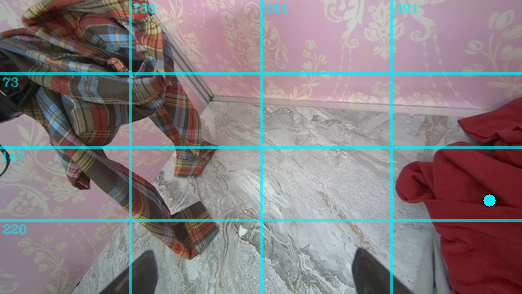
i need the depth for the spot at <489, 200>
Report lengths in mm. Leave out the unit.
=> 218
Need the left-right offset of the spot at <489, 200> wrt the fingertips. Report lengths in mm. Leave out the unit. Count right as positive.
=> +245
